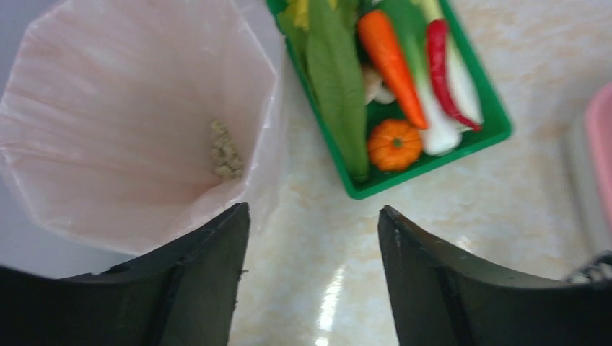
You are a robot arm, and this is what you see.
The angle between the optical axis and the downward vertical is 8°.
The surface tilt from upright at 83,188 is 14°.
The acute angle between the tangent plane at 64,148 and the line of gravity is 12°.
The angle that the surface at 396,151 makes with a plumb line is 84°.
